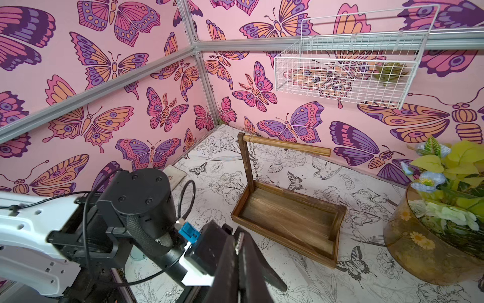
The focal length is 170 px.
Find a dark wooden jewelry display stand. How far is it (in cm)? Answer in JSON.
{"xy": [288, 220], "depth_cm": 53.7}
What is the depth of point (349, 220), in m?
0.506
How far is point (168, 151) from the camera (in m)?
0.878
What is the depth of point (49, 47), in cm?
48.8
